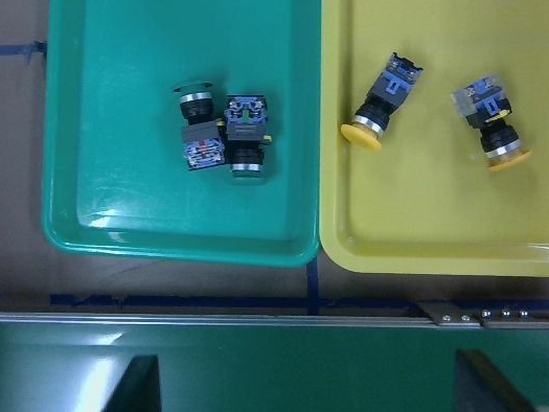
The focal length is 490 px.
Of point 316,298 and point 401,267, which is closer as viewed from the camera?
point 401,267

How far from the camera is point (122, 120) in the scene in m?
0.45

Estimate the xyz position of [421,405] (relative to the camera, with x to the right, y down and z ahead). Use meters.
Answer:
(0.112, 0.152, 0.378)

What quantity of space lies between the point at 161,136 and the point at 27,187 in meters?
0.14

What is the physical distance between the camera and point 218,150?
41.4 centimetres

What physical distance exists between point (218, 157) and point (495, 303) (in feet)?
0.92

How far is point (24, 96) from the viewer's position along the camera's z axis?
0.45 m

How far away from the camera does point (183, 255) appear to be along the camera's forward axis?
42.7cm

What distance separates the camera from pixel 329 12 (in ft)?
1.31

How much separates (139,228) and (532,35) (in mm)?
392

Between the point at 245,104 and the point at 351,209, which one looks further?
the point at 351,209

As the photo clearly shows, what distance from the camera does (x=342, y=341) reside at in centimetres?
37.8

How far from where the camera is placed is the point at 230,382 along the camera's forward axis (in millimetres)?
383

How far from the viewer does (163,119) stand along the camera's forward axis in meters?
0.44

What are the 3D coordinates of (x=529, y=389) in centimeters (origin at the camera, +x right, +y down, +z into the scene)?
(19.3, 13.9, 37.4)

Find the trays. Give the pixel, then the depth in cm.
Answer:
(407, 207), 44.0 cm

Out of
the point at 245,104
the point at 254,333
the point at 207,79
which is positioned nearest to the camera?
the point at 254,333

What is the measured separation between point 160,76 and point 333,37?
0.16 m
